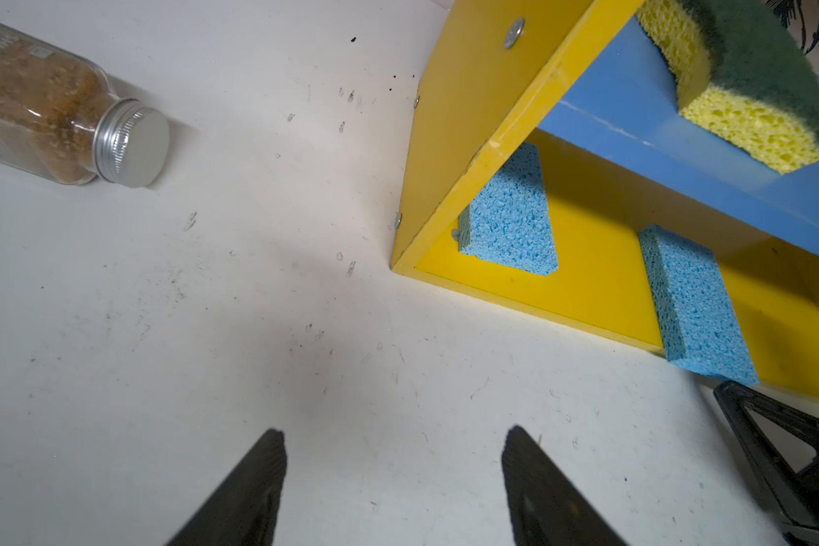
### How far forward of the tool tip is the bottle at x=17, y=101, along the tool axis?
10.0 centimeters

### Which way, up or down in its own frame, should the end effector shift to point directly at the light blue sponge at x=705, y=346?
down

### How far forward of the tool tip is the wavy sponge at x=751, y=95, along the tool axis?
7.7 centimeters

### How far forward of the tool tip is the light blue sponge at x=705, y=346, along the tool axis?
14.0 centimeters

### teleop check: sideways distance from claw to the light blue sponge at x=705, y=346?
25.1 centimeters to the right

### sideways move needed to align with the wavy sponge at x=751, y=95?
14.1 centimeters to the right

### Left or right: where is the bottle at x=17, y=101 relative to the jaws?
left

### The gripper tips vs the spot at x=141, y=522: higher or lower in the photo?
higher

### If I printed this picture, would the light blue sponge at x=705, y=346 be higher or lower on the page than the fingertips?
higher

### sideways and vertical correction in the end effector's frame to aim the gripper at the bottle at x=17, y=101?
16.4 centimeters to the left / 7.7 centimeters up

